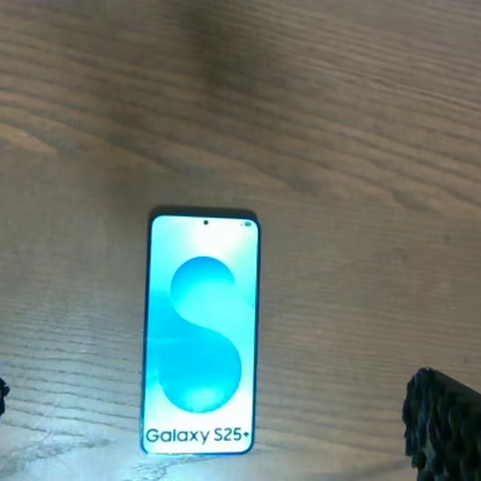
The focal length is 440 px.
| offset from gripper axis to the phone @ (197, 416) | left 0.3 centimetres, down 15.4 centimetres |
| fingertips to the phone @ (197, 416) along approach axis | 13.2 centimetres |
